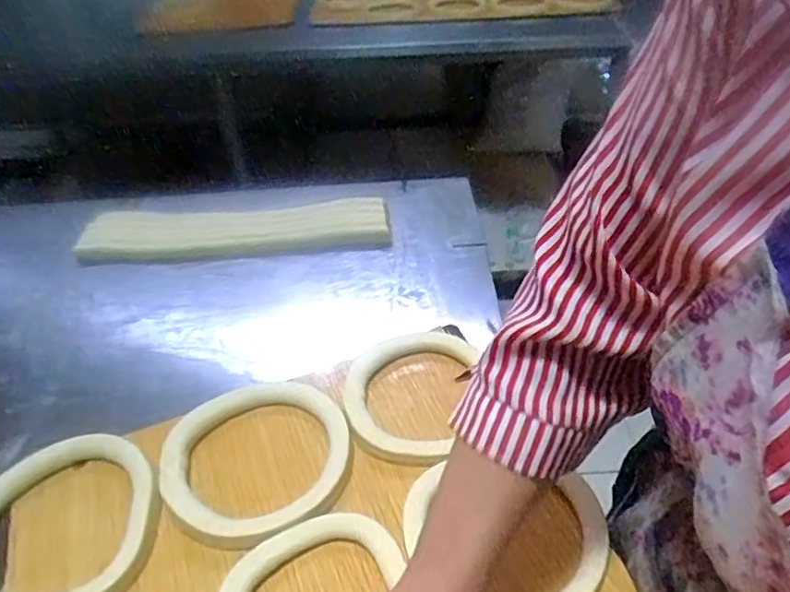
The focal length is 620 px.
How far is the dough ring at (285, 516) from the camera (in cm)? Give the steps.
Edge pixels: (158, 465), (349, 465)
Real size ≈ 16.4 cm
Size in pixels = 349 − 158 = 191 px
Depth = focal length × real size / size in pixels = 620 × 16.4 / 191 = 53.2 cm
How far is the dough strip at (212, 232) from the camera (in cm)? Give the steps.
Edge pixels: (76, 240), (390, 224)
Real size ≈ 41.2 cm
Size in pixels = √((390 − 76)² + (240 − 224)²) = 314 px
Depth = focal length × real size / size in pixels = 620 × 41.2 / 314 = 81.4 cm
